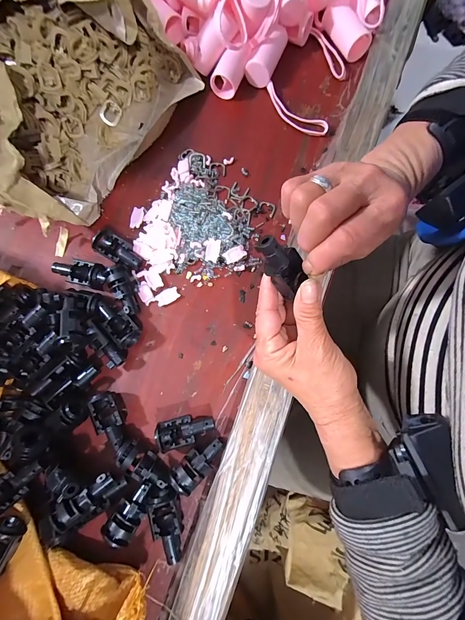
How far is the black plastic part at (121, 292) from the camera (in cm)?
30.4
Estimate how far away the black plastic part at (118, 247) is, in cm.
31.5
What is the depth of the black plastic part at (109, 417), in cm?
27.9
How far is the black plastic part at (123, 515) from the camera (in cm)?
26.2
